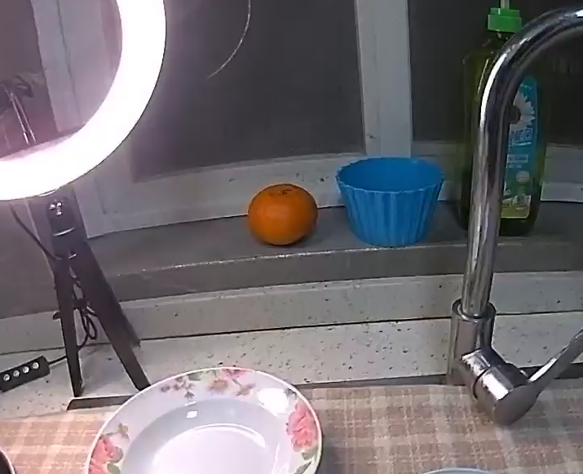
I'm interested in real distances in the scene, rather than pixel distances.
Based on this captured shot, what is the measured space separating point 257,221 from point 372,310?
157 mm

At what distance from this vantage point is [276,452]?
34.2 centimetres

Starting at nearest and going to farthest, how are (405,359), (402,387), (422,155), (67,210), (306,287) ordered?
1. (402,387)
2. (67,210)
3. (405,359)
4. (306,287)
5. (422,155)

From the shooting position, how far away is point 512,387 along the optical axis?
33.0 cm

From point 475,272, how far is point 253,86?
363 millimetres

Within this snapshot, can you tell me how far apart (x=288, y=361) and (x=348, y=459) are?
0.170 meters

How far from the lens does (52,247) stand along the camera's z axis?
442 mm

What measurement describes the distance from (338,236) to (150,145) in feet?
0.879

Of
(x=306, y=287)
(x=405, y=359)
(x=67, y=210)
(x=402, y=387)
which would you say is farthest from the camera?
(x=306, y=287)

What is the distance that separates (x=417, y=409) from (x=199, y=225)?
0.364 metres

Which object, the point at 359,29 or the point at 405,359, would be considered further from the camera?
the point at 359,29

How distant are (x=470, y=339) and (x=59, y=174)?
14.37 inches

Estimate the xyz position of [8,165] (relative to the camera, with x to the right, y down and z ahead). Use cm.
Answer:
(-23.8, -7.4, 37.9)

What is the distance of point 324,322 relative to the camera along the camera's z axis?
1.796 ft

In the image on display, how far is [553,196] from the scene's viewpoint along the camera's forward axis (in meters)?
0.593

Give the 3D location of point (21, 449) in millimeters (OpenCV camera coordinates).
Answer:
(-257, 179, 388)

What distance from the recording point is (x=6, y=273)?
1.812 ft

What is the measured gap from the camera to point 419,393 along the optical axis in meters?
0.388

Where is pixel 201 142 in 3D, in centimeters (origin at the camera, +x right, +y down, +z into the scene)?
(-11.2, -12.1, 61.9)

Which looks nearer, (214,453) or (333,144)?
(214,453)

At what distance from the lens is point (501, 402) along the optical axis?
1.088 feet

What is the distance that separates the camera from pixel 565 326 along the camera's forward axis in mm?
498

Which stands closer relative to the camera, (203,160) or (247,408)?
(247,408)
